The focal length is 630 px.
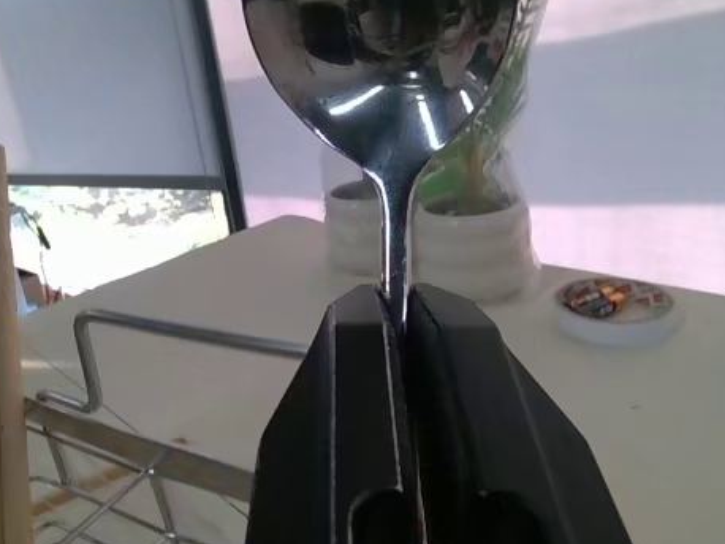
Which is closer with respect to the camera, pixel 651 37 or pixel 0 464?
pixel 0 464

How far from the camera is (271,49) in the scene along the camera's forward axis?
109 millimetres

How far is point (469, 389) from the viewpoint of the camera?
0.070 metres

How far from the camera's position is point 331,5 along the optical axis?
10.6 centimetres

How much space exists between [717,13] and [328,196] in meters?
0.404

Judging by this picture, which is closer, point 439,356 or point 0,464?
point 439,356

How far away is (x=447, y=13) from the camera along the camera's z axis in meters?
0.106

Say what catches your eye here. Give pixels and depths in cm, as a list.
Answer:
- bowl (377, 10): 10.6 cm

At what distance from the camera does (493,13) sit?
0.105m

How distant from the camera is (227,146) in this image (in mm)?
1094

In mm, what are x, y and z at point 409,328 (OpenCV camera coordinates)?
(6, 8, 89)

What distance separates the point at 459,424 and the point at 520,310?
48.8 cm

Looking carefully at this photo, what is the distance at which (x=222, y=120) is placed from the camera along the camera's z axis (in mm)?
1080

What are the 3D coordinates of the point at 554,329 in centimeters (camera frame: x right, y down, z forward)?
(15.0, 4.5, 50.8)

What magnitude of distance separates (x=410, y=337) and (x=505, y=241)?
1.687 ft

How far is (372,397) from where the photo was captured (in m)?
0.068

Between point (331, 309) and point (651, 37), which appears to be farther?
point (651, 37)
